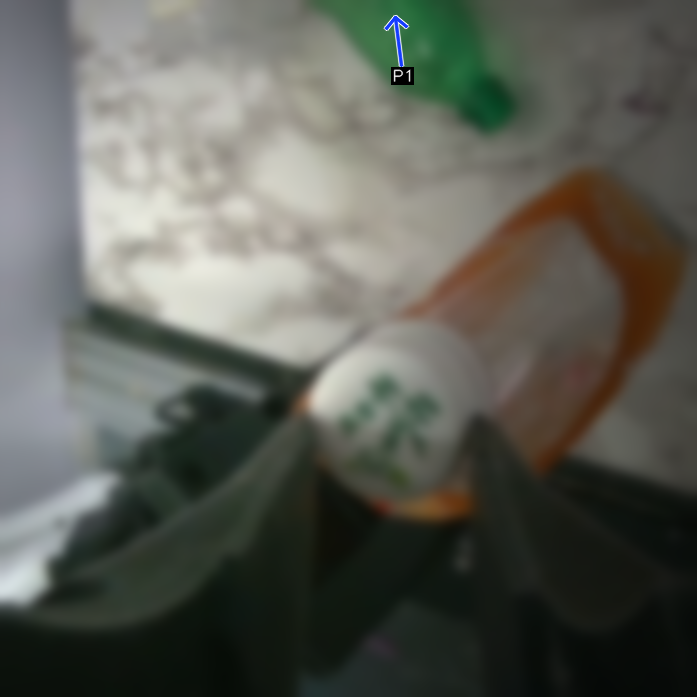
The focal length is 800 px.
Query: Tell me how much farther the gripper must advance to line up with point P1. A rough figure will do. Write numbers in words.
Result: Thirty-three centimetres.
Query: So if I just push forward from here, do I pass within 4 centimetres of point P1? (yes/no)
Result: No.
